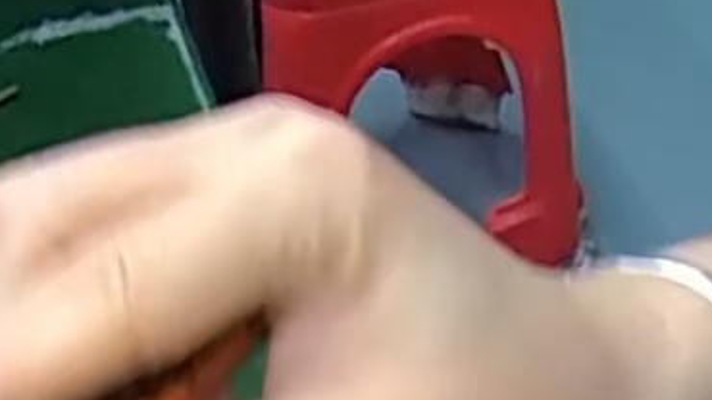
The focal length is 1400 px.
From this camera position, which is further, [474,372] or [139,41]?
[139,41]

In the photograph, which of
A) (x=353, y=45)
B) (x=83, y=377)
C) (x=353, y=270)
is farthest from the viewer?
(x=353, y=45)

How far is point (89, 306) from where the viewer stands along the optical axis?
0.190m

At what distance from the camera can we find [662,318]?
259mm

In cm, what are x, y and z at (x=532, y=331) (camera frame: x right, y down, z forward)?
(2.8, 2.1, 22.5)

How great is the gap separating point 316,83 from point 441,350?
1105 mm

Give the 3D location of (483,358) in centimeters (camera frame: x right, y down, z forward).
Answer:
(2.0, 2.4, 21.7)

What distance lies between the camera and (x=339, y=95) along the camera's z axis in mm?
1334

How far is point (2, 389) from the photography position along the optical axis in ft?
0.598

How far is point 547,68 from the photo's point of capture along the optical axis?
4.560 feet

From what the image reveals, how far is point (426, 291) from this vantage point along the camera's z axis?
215 millimetres

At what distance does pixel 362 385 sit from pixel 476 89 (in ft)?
4.724

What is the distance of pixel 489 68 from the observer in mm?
1583

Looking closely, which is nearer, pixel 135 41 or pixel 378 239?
pixel 378 239

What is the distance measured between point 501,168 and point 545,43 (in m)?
0.307

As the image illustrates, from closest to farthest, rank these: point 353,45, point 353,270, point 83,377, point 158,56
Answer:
point 83,377 < point 353,270 < point 158,56 < point 353,45

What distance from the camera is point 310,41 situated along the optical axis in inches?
49.57

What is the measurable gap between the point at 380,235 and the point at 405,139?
1.522 m

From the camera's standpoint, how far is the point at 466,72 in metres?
1.601

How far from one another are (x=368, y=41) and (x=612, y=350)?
1.039 metres

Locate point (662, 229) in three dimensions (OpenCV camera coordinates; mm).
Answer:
(428, 42, 1982)

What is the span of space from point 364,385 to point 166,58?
39.7cm

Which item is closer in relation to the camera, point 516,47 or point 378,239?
point 378,239
